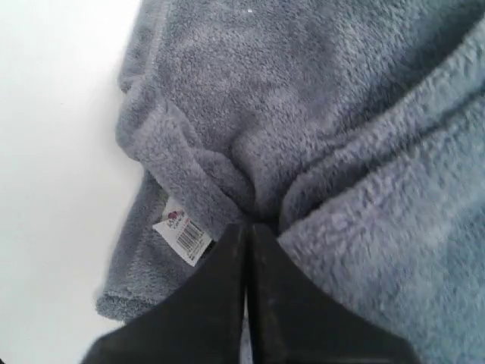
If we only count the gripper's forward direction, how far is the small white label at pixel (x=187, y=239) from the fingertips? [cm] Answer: 10.2 cm
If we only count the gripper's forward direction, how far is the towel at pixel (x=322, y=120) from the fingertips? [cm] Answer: 6.7 cm
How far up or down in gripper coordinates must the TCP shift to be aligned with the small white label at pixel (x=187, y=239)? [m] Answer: Down 0.050 m
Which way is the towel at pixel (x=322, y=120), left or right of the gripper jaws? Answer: Right
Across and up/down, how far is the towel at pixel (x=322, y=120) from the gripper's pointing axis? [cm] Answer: Right 3.6 cm / up 3.3 cm
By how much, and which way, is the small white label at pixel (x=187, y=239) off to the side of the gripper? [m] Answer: Left 0.034 m
